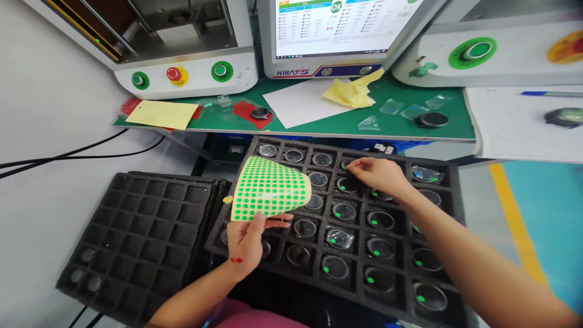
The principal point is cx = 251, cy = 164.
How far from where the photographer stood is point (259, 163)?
11.28 inches

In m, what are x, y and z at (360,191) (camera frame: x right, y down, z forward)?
(0.235, 0.078, 0.314)

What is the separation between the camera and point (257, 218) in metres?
0.196

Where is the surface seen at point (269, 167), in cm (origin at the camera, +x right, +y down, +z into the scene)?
(3.4, 0.7, 26.8)

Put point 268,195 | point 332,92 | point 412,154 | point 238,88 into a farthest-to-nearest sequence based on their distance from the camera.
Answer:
point 412,154, point 238,88, point 332,92, point 268,195

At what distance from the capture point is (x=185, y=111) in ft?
1.314

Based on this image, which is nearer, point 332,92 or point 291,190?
point 291,190

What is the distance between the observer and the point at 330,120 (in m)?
0.327

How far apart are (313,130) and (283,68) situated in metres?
0.220

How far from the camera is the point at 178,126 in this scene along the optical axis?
1.272 ft

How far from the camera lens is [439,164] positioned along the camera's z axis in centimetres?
31.0

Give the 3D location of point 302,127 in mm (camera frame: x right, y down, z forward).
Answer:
(118, -114, 335)

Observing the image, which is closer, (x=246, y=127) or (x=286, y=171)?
(x=286, y=171)

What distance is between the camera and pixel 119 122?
460 mm

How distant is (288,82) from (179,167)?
29.17 inches

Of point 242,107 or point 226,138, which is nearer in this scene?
point 242,107

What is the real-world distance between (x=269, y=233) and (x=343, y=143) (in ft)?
2.316

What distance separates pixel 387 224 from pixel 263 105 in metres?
0.472

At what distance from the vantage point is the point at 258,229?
0.188 metres

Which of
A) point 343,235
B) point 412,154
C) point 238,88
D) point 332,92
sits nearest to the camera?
point 343,235

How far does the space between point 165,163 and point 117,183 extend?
26.4 centimetres

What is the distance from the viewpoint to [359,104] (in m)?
0.315

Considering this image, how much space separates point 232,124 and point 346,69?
0.358m
